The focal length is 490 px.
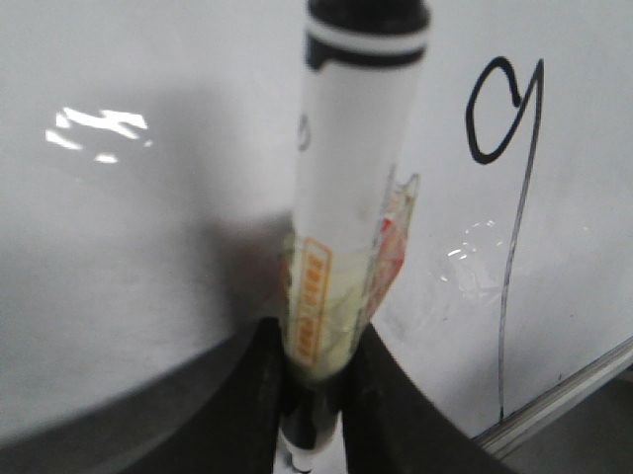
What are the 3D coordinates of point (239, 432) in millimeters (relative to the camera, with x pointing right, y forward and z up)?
(-11, 70, -31)

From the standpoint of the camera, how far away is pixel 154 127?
0.093 metres

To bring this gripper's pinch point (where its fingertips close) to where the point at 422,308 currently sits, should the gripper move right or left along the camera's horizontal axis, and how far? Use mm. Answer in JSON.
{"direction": "right", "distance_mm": 35}

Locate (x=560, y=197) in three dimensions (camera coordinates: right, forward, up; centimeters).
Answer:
(9.4, 19.1, 0.8)

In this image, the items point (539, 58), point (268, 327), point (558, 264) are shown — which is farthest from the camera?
point (558, 264)

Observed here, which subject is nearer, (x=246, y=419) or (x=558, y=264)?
(x=246, y=419)

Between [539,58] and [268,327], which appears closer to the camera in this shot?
[268,327]

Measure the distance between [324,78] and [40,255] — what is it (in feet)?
0.205

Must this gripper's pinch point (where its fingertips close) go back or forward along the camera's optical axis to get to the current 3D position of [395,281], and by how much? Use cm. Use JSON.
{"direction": "forward", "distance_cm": 3.2}

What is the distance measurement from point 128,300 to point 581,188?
0.178 metres

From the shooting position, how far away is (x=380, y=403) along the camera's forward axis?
0.079 meters

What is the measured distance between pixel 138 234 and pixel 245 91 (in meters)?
0.036

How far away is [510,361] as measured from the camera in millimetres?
218

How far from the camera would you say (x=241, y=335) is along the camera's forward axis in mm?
118

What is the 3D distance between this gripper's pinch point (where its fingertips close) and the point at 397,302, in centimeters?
4.4

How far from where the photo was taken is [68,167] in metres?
0.086

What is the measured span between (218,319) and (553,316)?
0.587ft

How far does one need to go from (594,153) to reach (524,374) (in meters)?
0.108

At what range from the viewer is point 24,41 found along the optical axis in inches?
3.06

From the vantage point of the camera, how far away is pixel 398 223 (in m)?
0.133

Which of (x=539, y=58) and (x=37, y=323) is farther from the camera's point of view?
(x=539, y=58)

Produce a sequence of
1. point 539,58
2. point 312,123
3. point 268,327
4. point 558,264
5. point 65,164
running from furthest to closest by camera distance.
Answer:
point 558,264
point 539,58
point 268,327
point 65,164
point 312,123

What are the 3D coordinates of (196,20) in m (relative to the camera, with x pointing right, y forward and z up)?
(-0.023, 0.092, 0.037)

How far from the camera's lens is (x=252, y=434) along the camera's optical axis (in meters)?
0.070

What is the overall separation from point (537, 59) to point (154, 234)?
128 mm

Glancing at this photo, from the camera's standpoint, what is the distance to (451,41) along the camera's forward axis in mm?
131

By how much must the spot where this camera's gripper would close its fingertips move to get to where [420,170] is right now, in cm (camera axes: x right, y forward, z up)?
(3.0, 2.3, 4.6)
